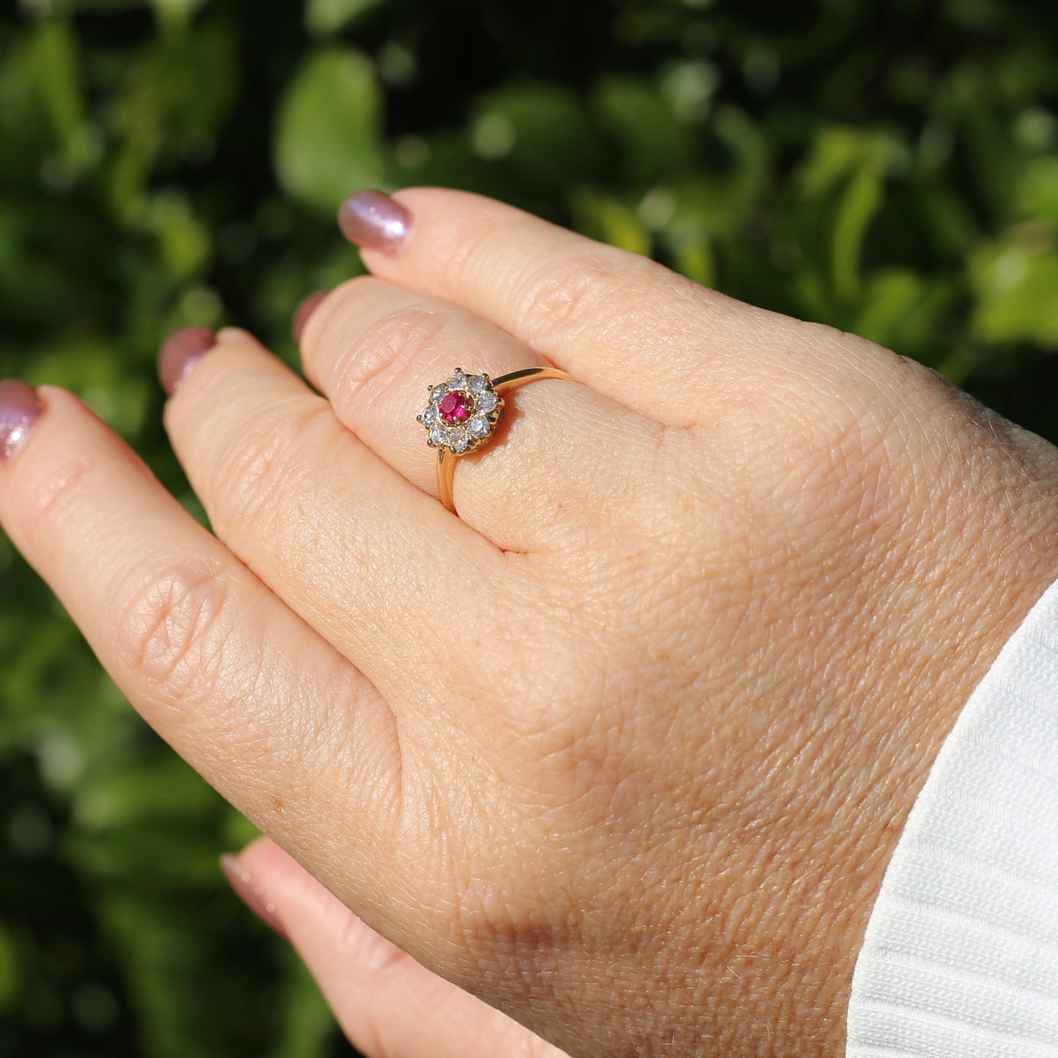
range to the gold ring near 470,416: 223 millimeters
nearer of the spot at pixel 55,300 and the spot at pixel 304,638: the spot at pixel 304,638
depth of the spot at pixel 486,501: 226 millimeters
